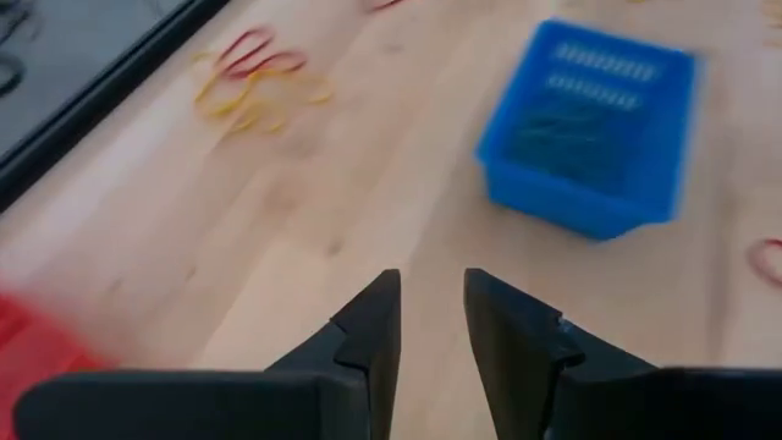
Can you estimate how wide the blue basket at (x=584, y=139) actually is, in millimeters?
About 114 millimeters
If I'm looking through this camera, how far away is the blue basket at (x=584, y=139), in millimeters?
About 309 millimeters
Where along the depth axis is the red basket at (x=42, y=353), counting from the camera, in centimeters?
About 24.5 centimeters
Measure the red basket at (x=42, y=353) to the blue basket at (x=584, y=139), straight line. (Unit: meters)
About 0.403 meters
